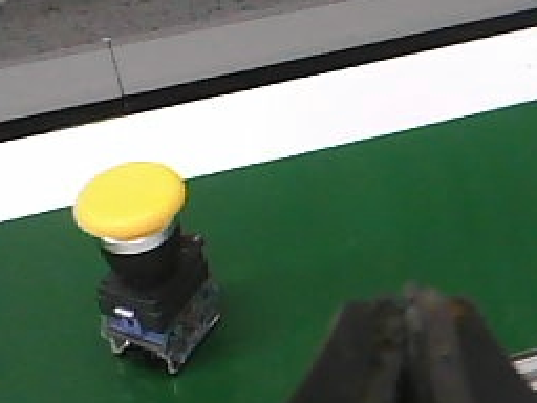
[request] Planning a pinch grasp: is the yellow button narrower than the 2.7 inches finger gap?
[reply] yes
[request] What's the depth to the yellow button?
[reply] about 14.1 inches
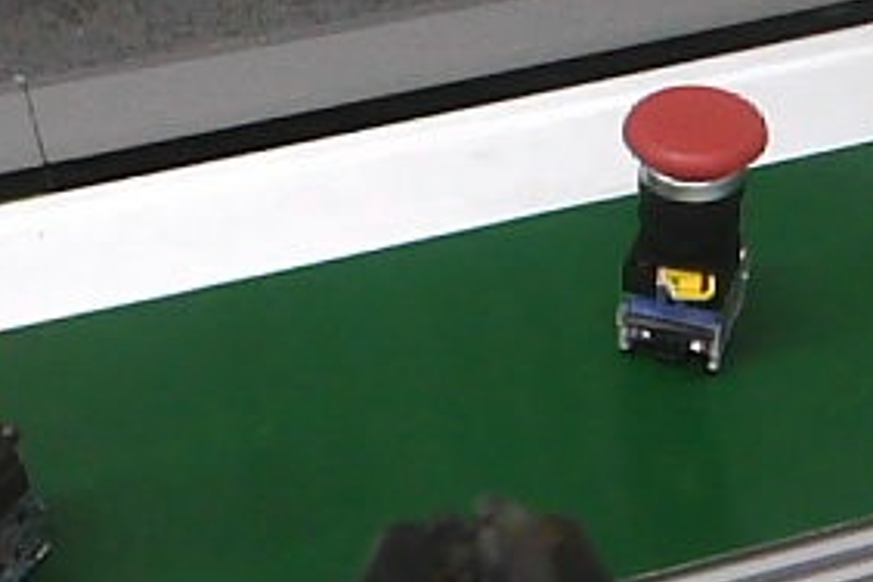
[request] Planning a pinch grasp: is the red button narrower than the 3 inches finger gap?
[reply] yes
[request] What's the depth to the red button?
[reply] about 15.6 inches
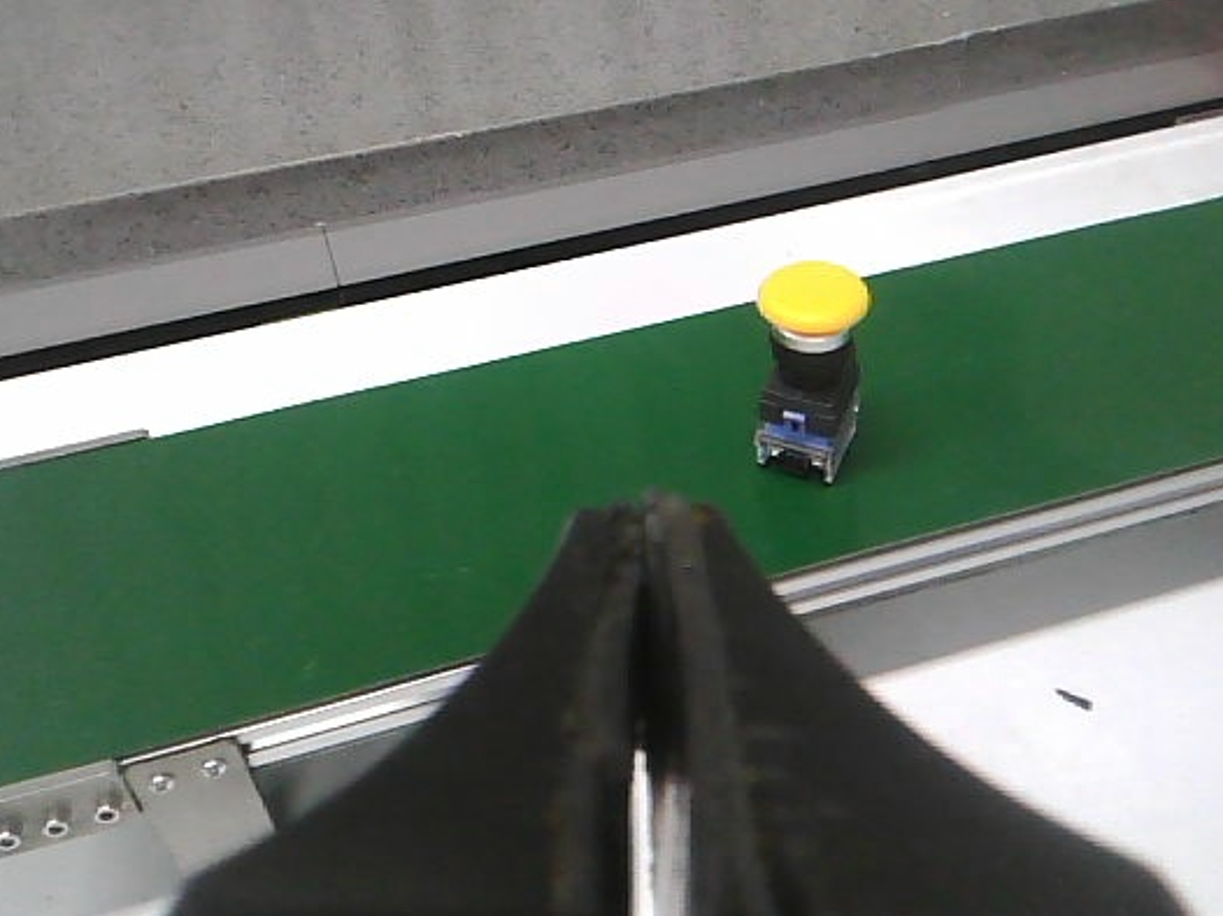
[request] What's the depth to the yellow button?
[reply] about 15.1 inches
